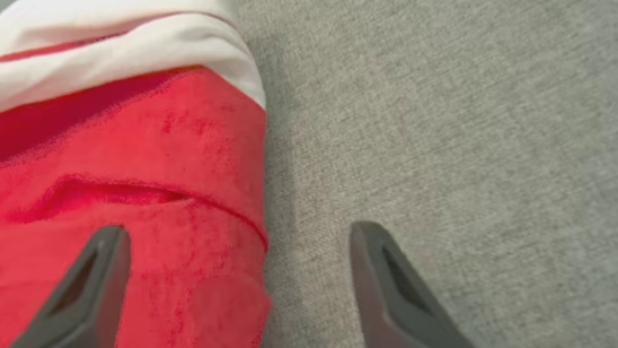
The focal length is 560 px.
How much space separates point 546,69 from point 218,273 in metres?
0.085

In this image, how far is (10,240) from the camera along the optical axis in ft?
0.460

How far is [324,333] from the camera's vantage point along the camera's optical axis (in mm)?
126

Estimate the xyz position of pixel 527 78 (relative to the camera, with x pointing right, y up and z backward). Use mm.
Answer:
(48, 21, -134)

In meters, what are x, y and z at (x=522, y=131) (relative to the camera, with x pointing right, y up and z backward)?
(0.045, 0.009, -0.129)

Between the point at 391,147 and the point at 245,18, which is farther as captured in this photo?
the point at 245,18

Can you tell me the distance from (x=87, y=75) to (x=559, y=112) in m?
0.108

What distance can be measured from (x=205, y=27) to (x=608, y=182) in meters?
0.094

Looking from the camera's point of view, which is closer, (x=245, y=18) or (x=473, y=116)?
(x=473, y=116)

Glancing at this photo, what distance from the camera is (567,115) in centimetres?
12.6

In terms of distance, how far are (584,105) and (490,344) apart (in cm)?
5.3

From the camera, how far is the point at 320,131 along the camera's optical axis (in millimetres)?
152

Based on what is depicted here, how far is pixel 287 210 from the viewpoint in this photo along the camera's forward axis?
14.5 cm

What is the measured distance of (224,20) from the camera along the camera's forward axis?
5.81 inches

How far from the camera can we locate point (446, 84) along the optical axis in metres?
0.142

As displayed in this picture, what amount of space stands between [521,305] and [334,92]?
72 mm

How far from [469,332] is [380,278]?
3.3 cm

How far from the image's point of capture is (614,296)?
0.354 ft

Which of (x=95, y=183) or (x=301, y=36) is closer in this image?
(x=95, y=183)

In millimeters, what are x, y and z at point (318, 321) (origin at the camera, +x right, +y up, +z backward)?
(2, -34, -128)

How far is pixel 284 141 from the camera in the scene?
0.509ft
